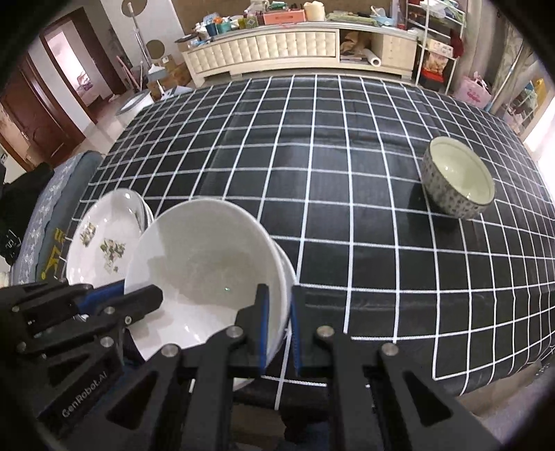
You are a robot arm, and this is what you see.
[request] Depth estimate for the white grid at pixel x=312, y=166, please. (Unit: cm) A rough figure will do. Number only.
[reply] 25
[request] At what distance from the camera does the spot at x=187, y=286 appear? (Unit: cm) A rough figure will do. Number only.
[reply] 15
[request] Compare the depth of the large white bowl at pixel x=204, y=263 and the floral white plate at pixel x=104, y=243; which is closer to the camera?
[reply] large white bowl
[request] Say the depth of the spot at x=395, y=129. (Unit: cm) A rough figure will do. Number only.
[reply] 27
